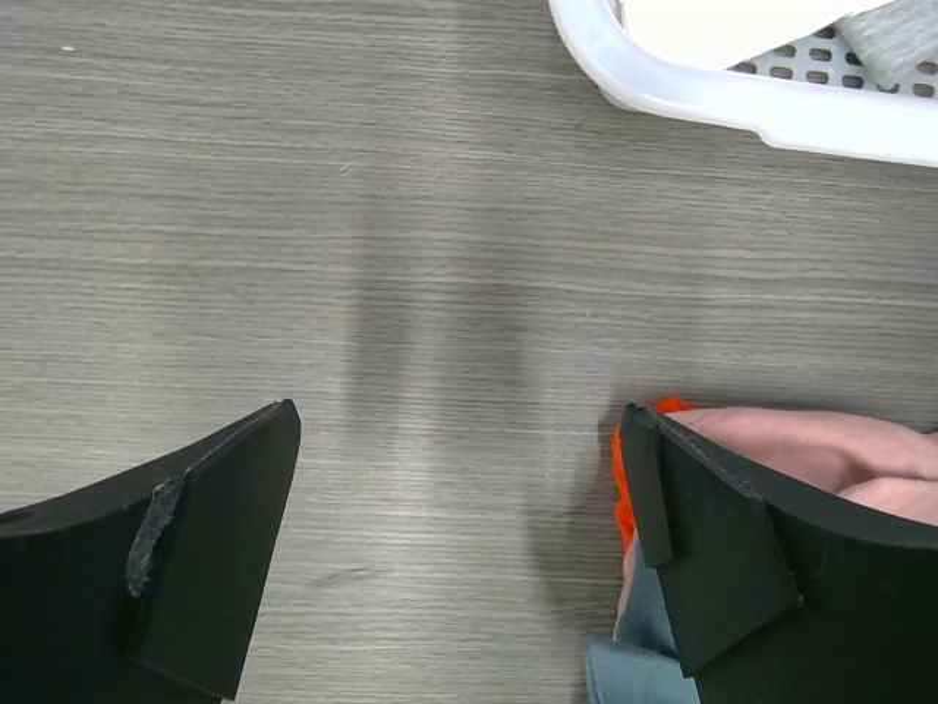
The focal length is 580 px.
Ignoring sideways offset, the cloth at (894, 37) is ahead of the fingertips along the tool axis by 6.4 inches.
The gap from the gripper tips to the white basket at (793, 113) is around 4.7 inches.
With respect to the gripper tips, the lateral displacement of the cloth at (894, 37) is 6.8 inches right.
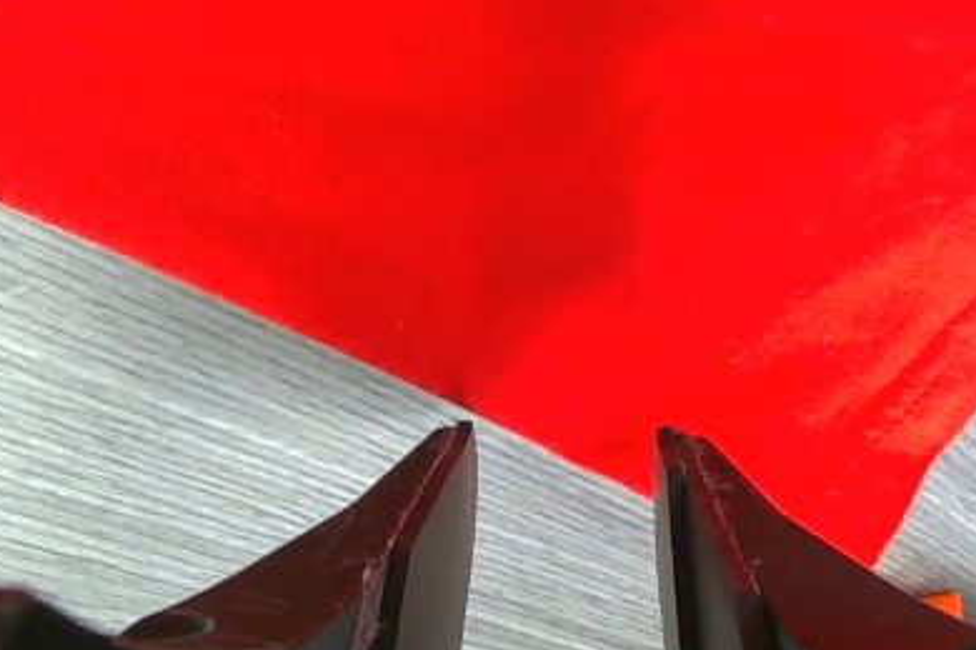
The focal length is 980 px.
Ignoring sideways offset, the red cloth at (719, 86) is ahead of the fingertips along the tool axis by 1.2 inches.
With respect to the gripper tips, the lateral displacement of the red cloth at (719, 86) is 0.8 inches right.
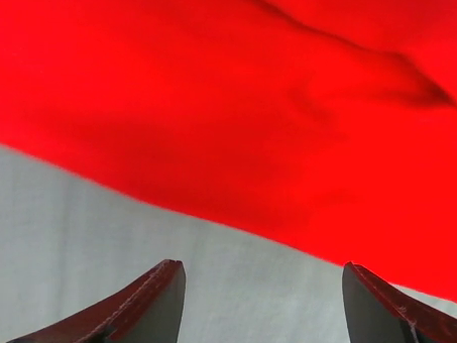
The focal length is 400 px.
Ignoring sideways offset, the red cloth at (389, 124) is ahead of the fingertips along the tool axis by 2.4 inches.
With respect to the gripper tips, the lateral displacement of the red cloth at (389, 124) is 2.2 inches right.
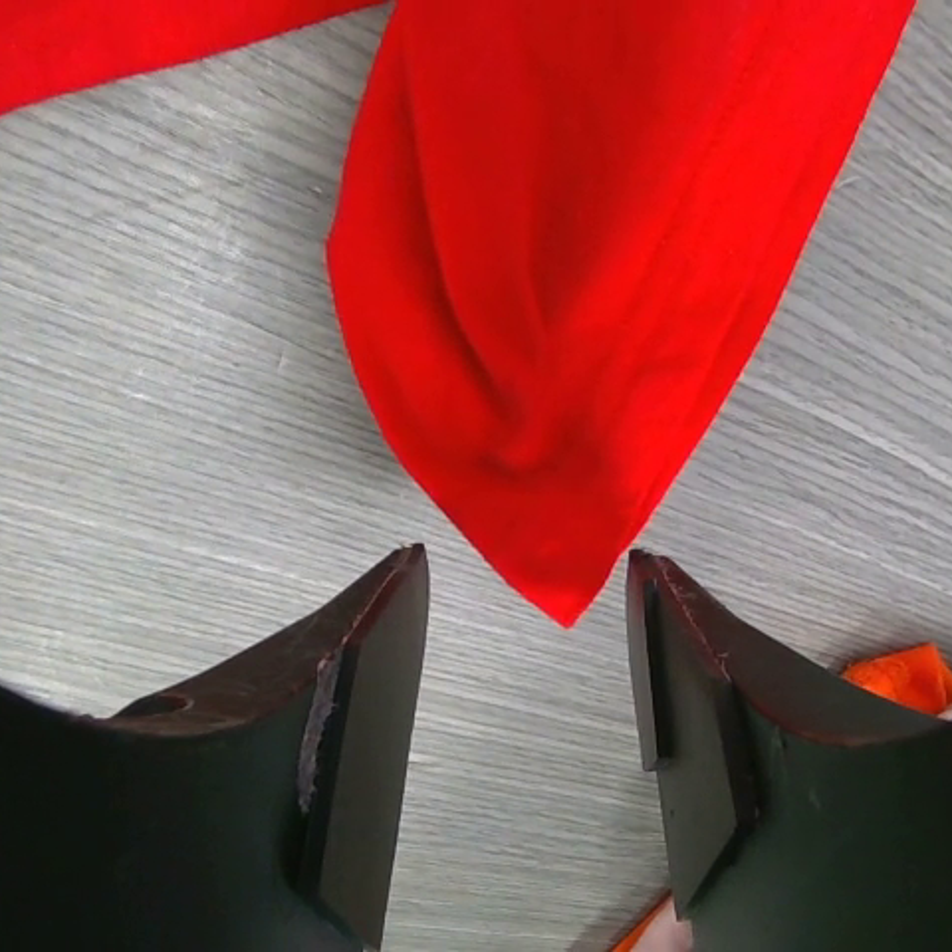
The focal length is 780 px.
Ignoring sideways offset, the cloth at (588, 183) is ahead of the fingertips along the tool axis by 1.8 inches.
With respect to the gripper tips, the lateral displacement of the cloth at (588, 183) is 0.4 inches right.
